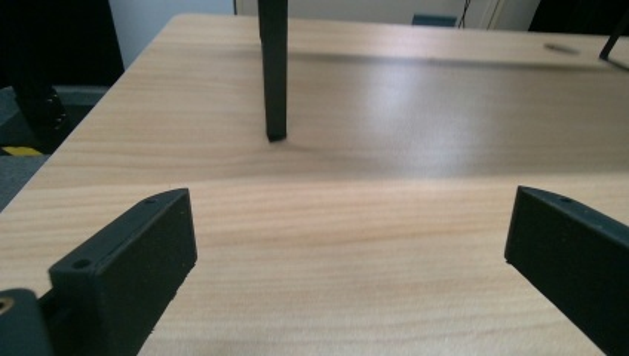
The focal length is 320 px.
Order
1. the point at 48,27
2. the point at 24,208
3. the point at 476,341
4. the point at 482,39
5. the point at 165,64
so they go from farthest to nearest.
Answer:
the point at 48,27, the point at 482,39, the point at 165,64, the point at 24,208, the point at 476,341

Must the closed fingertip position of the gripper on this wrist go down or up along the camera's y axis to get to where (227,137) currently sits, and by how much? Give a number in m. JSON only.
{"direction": "up", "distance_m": 0.033}

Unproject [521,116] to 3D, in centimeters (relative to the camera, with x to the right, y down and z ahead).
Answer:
(17.4, -5.2, 27.0)

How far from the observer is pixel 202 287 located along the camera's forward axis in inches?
4.75

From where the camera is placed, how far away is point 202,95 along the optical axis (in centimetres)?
24.4

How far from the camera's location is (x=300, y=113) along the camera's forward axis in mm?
237

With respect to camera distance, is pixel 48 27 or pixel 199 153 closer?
pixel 199 153

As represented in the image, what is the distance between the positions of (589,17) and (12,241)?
162.0 centimetres

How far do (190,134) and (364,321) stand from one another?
15.1cm

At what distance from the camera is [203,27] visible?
0.39 meters

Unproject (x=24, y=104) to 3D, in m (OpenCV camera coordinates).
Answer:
(-1.013, -0.258, 1.116)

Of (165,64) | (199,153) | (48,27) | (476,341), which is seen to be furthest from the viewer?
(48,27)

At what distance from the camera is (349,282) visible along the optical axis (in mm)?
128

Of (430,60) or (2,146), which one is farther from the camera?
(2,146)

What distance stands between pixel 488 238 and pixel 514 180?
6.2cm

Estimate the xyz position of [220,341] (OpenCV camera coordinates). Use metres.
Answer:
(-0.031, 0.054, 0.106)

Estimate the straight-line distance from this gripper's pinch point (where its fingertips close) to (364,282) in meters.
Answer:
0.04

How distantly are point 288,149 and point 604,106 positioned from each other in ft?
1.04

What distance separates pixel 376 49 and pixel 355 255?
0.31 meters

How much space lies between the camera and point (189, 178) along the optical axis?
0.552 feet

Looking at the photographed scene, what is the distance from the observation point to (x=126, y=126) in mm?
202

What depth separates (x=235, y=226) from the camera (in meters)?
0.15

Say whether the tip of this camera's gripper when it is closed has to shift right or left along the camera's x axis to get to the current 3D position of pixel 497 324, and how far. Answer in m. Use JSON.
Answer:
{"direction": "right", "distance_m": 0.059}

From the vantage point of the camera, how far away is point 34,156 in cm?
110.0

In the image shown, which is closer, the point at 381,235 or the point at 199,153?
the point at 381,235

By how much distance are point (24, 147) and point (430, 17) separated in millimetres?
1670

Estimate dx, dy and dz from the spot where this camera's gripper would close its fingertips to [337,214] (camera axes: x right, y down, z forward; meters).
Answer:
(0.002, 0.010, 0.044)
